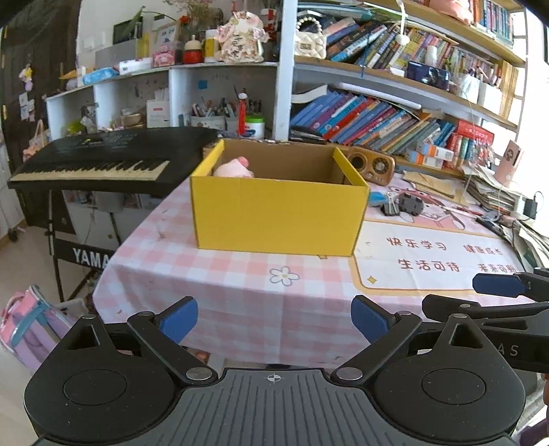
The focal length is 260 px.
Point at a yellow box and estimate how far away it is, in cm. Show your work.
Position in the image: (300, 205)
Endpoints: (191, 192), (366, 202)
Span in the image = sqrt((366 - 191)^2 + (202 - 192)^2) = 175 px
Physical span ≈ 23.7 cm
Depth = focal length * physical span / span in the image = 260 * 23.7 / 175 = 35.2 cm
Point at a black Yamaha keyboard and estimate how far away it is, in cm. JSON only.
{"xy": [151, 161], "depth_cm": 65.5}
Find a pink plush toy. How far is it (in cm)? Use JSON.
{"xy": [237, 167], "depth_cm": 40.6}
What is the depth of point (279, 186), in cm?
32.0
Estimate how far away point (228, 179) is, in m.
0.314
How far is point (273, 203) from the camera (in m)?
0.334
